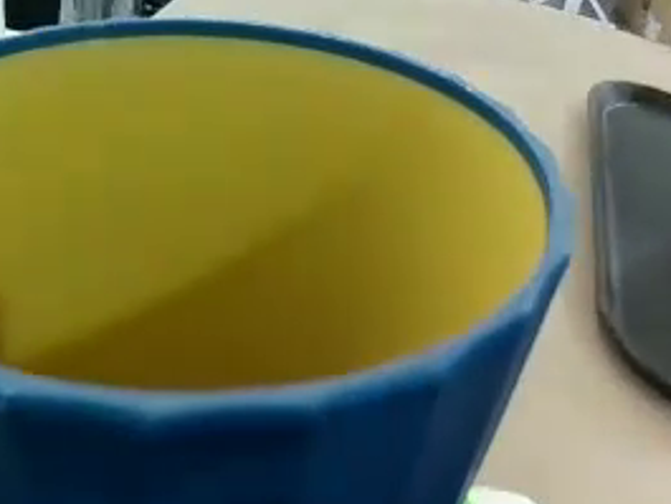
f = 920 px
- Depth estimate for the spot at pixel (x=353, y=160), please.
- 4.7 inches
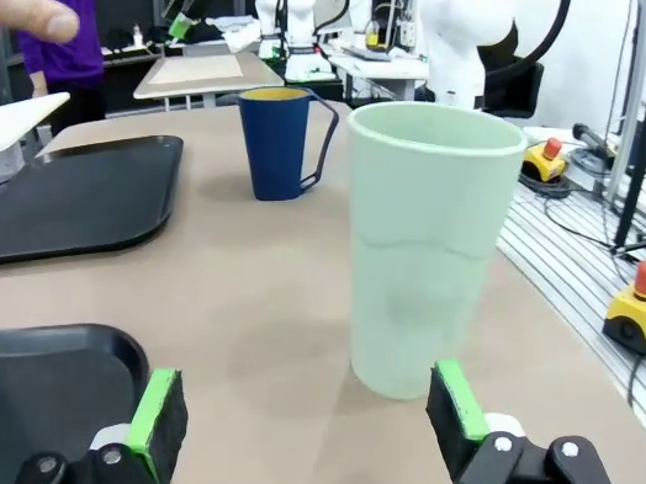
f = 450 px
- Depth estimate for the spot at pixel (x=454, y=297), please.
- 8.5 inches
